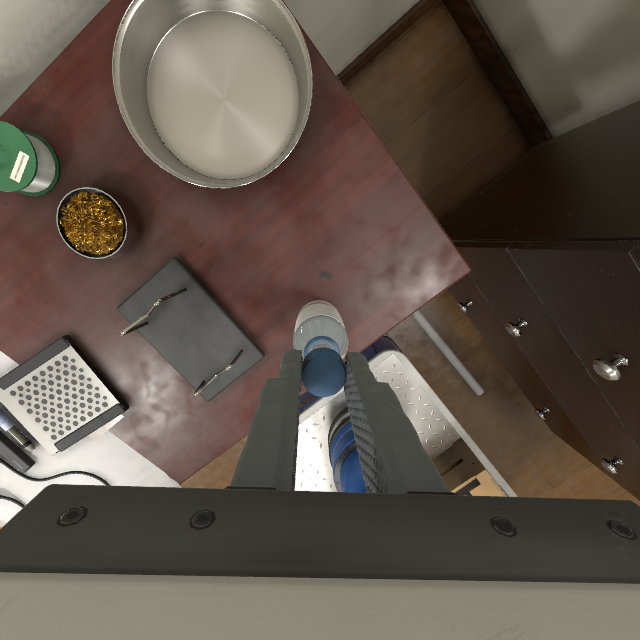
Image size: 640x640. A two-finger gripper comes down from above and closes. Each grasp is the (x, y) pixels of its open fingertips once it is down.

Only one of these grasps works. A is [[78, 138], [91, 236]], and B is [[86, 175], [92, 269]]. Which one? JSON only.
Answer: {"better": "B", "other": "finger_hits_object"}

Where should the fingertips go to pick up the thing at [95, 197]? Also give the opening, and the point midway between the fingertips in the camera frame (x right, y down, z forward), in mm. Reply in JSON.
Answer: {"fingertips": [[100, 176], [106, 270]], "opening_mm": 82, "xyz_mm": [-198, -87, 308]}

